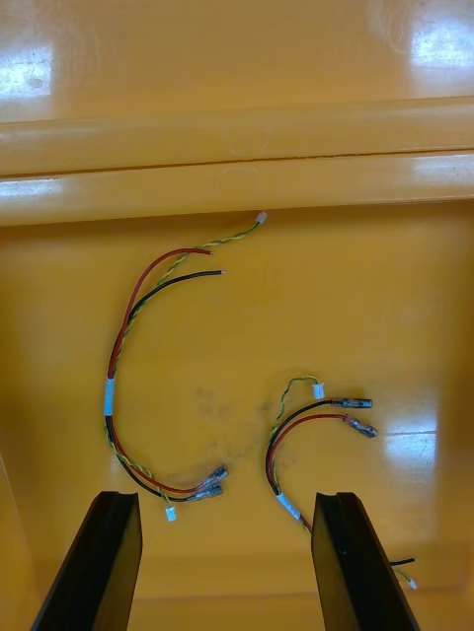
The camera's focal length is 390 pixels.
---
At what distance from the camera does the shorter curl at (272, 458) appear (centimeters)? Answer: Around 23.5 centimetres.
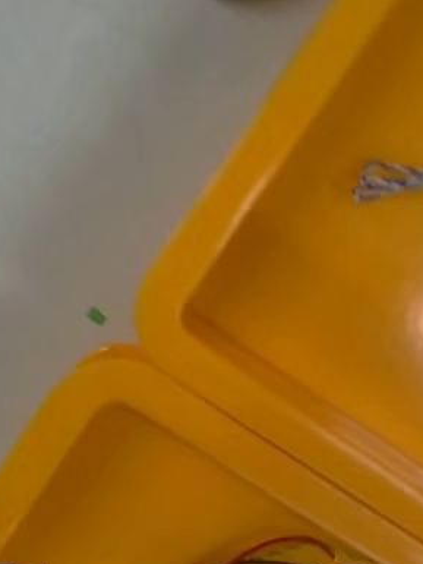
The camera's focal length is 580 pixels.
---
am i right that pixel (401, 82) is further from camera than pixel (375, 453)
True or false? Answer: True.
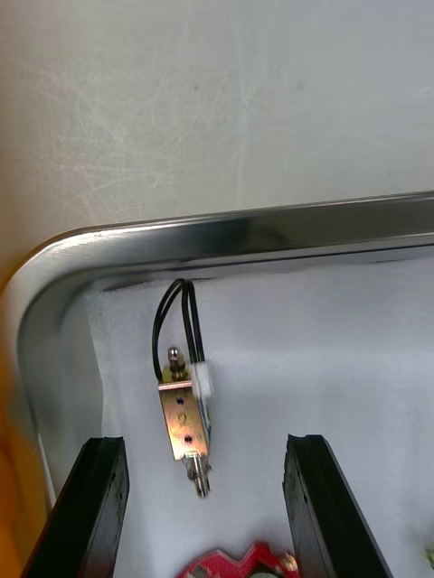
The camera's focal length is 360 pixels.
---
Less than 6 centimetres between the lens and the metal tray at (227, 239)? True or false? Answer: False.
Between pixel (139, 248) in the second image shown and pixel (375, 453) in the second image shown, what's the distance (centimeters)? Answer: Around 12.8 centimetres.
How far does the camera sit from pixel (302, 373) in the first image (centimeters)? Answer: Around 21.8 centimetres.
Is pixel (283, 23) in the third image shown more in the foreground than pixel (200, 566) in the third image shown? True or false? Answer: True.
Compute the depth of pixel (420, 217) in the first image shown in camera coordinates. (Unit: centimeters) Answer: Around 19.2 centimetres.
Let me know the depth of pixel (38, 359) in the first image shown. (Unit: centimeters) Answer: Around 21.4 centimetres.
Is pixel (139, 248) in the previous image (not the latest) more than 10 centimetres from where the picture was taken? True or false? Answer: True.
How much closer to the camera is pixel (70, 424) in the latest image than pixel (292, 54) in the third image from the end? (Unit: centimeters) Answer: 4.4 centimetres.
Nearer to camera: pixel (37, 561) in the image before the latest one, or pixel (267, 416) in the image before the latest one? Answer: Pixel (267, 416) in the image before the latest one.
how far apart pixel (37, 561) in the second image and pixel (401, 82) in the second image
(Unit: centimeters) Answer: Around 26.9 centimetres.
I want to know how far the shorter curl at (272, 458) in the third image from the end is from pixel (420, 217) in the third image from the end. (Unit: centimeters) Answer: Around 15.8 centimetres.
